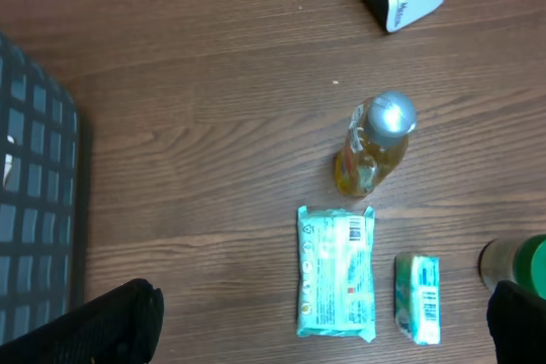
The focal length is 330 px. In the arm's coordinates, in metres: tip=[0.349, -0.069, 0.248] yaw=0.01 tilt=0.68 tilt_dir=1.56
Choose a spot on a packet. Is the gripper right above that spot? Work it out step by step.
Packet: at (336, 232)
Spot straight below the gripper: (307, 271)
Gap right in the picture ≈ 0.027 m
Gap up in the picture ≈ 0.038 m
Picture right, in the arm's axes = (cos(yaw), sin(yaw)) = (cos(0.01), sin(0.01)) = (1.000, 0.010)
Picture up, in the arm's axes = (-sin(yaw), cos(yaw)) = (-0.010, 1.000)
Move = gap right × picture right + gap up × picture up = 0.027 × (1.000, 0.010) + 0.038 × (-0.010, 1.000) = (0.027, 0.038) m
Target = tip + move = (0.349, -0.069) + (0.027, 0.038) = (0.376, -0.031) m
Distance to move = √(0.027² + 0.038²) = 0.047 m
Lined up (within 0.02 m)? 0.047 ≥ 0.02, so no
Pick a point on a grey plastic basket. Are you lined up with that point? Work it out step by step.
Grey plastic basket: at (32, 107)
Spot straight below the gripper: (307, 271)
Gap right in the picture ≈ -0.230 m
Gap up in the picture ≈ 0.129 m
Picture right, in the arm's axes = (cos(yaw), sin(yaw)) = (cos(0.01), sin(0.01)) = (1.000, 0.010)
Picture up, in the arm's axes = (-sin(yaw), cos(yaw)) = (-0.010, 1.000)
Move = gap right × picture right + gap up × picture up = -0.230 × (1.000, 0.010) + 0.129 × (-0.010, 1.000) = (-0.231, 0.127) m
Target = tip + move = (0.349, -0.069) + (-0.231, 0.127) = (0.118, 0.058) m
Distance to move = √((-0.231)² + 0.127²) = 0.264 m
Lined up (within 0.02 m)? 0.264 ≥ 0.02, so no
